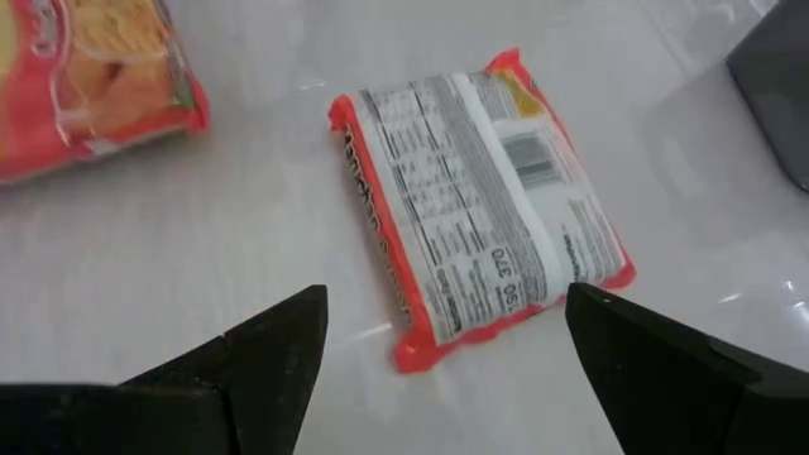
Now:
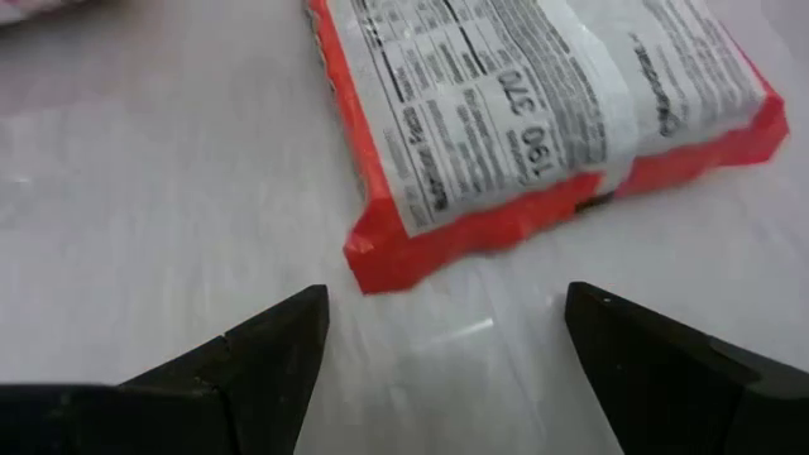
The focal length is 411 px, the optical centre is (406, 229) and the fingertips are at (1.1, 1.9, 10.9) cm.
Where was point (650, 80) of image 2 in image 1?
[570, 255]
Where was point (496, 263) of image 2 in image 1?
[475, 348]
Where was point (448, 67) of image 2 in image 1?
[461, 242]
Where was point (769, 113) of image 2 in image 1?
[626, 270]
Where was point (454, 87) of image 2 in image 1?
[466, 257]
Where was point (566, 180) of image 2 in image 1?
[520, 311]
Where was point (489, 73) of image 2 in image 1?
[486, 249]
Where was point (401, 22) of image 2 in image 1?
[430, 202]
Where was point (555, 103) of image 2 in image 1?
[522, 270]
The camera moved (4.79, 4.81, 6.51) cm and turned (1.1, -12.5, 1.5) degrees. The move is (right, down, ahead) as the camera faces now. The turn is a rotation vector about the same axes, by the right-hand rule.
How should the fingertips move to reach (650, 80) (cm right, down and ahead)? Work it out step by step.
Same point in image 1: (570, 255)
Lens distortion: small
Corrected for the turn = (570, 255) rotated by (-1.1, 12.5, -1.5) degrees = (687, 261)
Shift in y = 261 - 80 = 181 px
Pixels from centre = 261 - 229 = 32 px
Depth = (focal length × move down - pixels from centre × move ahead) / shift = (411 × 4.81 - 32 × 6.51) / 181 = (1976.91 - 208.32) / 181 = 1768.59 / 181 = 9.8 cm
Right of the camera = (x - centre x) × depth / focal length = (650 - 406) × 9.8 / 411 = 5.8 cm
Down from the camera = (y - centre y) × depth / focal length = (80 - 229) × 9.8 / 411 = -3.6 cm
From the fingertips = (right, down, depth) - fingertips = (5.8, -3.6, 9.8) - (1.1, 1.9, 10.9) = (4.7, -5.5, -1.1) cm
Would closing now pinch that exact spot? no
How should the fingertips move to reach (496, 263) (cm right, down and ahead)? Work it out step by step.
Same point in image 1: (475, 348)
Lens distortion: small
Corrected for the turn = (475, 348) rotated by (-1.1, 12.5, -1.5) degrees = (577, 361)
Shift in y = 361 - 263 = 98 px
Pixels from centre = 361 - 229 = 132 px
Depth = (focal length × move down - pixels from centre × move ahead) / shift = (411 × 4.81 - 132 × 6.51) / 98 = (1976.91 - 859.32) / 98 = 1117.59 / 98 = 11.4 cm
Right of the camera = (x - centre x) × depth / focal length = (496 - 406) × 11.4 / 411 = 2.5 cm
Down from the camera = (y - centre y) × depth / focal length = (263 - 229) × 11.4 / 411 = 0.9 cm
From the fingertips = (right, down, depth) - fingertips = (2.5, 0.9, 11.4) - (1.1, 1.9, 10.9) = (1.4, -1.0, 0.5) cm
Would closing now pinch that exact spot? maybe
